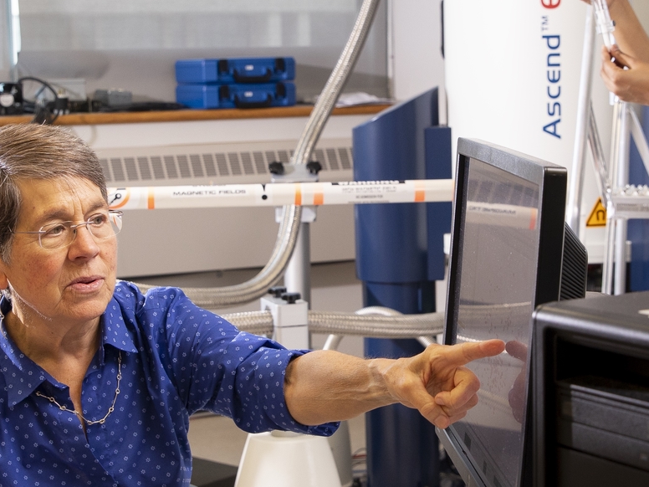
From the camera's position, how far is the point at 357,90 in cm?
491

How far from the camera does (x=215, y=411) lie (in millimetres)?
1530

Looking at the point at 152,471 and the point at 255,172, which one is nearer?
the point at 152,471

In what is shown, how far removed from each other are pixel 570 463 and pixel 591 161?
2.10 m

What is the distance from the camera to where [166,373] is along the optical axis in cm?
148

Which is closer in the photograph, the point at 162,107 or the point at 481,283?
the point at 481,283

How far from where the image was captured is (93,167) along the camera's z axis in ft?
4.76

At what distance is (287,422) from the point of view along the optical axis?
1440mm

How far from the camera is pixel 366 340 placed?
12.2 ft

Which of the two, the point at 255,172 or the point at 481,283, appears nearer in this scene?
the point at 481,283

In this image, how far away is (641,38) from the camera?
229 centimetres

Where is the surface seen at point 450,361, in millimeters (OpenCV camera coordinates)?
(114, 107, 1164)

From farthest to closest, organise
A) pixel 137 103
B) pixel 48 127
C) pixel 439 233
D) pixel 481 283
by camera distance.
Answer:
pixel 137 103 > pixel 439 233 > pixel 48 127 > pixel 481 283

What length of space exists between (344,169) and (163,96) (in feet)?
2.28

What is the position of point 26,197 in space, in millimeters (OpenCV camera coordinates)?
(-331, -52, 1400)

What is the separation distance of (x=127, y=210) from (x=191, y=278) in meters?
0.64

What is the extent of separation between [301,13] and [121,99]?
83cm

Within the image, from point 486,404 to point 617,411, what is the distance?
18.0 inches

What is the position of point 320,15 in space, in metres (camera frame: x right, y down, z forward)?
(-0.02, -0.85, 4.81)

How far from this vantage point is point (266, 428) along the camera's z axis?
1.47m

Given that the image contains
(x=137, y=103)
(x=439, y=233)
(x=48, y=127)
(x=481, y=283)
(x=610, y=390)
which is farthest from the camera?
(x=137, y=103)

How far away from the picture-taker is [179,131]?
431 cm

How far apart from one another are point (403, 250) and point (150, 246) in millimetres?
1104
